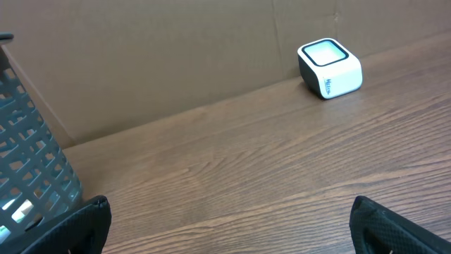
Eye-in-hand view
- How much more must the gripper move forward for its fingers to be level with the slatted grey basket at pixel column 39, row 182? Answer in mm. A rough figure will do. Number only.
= 163
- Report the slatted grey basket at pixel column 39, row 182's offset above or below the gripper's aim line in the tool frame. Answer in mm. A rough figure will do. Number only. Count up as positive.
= -123
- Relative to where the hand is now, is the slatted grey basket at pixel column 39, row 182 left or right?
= left
